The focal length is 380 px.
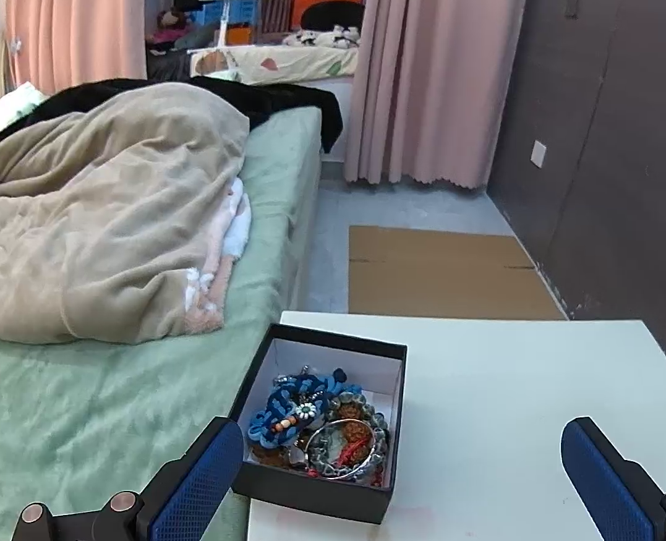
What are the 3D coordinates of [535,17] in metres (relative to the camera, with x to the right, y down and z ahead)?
(0.791, -1.126, 1.202)

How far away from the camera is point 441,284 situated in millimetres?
1177

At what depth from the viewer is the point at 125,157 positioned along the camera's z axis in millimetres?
528

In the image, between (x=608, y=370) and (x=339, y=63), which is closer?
(x=608, y=370)

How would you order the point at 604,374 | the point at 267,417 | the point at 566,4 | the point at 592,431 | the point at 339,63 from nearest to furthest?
the point at 592,431 → the point at 267,417 → the point at 604,374 → the point at 566,4 → the point at 339,63

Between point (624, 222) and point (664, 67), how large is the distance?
0.45 meters

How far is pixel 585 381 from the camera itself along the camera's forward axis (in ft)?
1.00

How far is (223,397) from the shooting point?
306 mm

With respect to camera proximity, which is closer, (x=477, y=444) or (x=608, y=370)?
(x=477, y=444)

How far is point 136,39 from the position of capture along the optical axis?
4.508ft

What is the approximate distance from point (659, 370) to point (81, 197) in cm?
78.3

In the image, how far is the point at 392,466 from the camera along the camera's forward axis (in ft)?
0.63

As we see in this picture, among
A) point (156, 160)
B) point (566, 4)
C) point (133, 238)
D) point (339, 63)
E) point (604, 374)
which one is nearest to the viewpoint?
point (604, 374)

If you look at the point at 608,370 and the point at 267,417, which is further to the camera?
the point at 608,370

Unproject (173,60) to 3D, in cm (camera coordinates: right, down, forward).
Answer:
(-80.6, -101.3, 152.4)

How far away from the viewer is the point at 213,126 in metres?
0.62

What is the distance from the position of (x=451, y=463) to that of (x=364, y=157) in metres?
1.55

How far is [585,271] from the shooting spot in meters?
0.97

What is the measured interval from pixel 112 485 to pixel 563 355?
17.16 inches

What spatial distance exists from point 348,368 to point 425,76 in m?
1.52

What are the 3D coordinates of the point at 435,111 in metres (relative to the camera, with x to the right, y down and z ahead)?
(0.419, -0.706, 1.528)

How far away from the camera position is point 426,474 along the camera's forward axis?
24.2cm

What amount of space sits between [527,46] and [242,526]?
1822 millimetres
